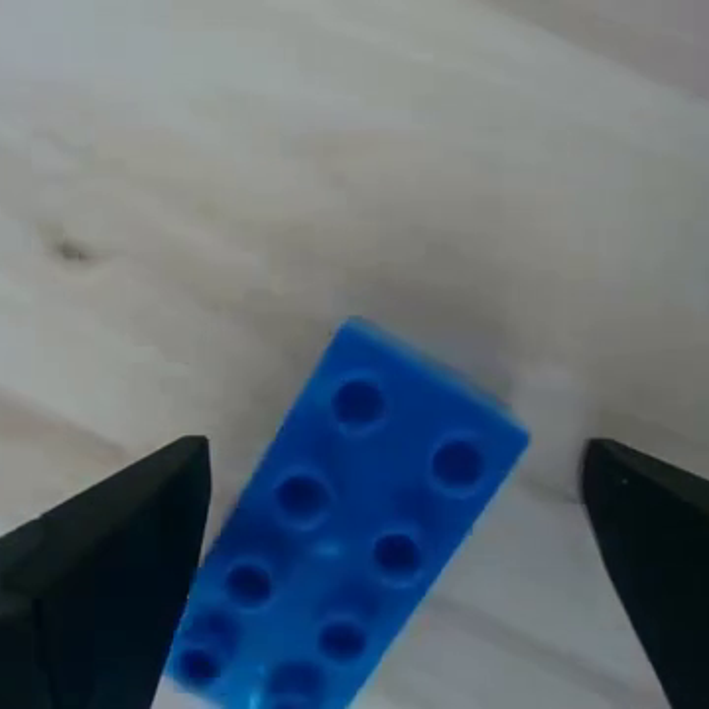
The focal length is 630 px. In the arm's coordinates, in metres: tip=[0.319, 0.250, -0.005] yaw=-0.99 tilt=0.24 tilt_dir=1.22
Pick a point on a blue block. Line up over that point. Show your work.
Blue block: pixel (347, 522)
Going straight down, the gripper lands at: (407, 458)
Gap right in the image ≈ -0.008 m
Gap up in the image ≈ -0.004 m
Image right, in the arm's axes = (cos(yaw), sin(yaw)) = (cos(-0.99), sin(-0.99)) = (0.549, -0.836)
Image up, in the arm's axes = (-sin(yaw), cos(yaw)) = (0.836, 0.549)
Move = gap right × image right + gap up × image up = -0.008 × (0.549, -0.836) + (-0.004) × (0.836, 0.549) = (-0.008, 0.004) m
Goal = tip + move = (0.319, 0.250) + (-0.008, 0.004) = (0.311, 0.254) m
Distance to move = √((-0.008)² + 0.004²) = 0.009 m
Lined up before moving (within 0.02 m)? 0.009 < 0.02, so yes
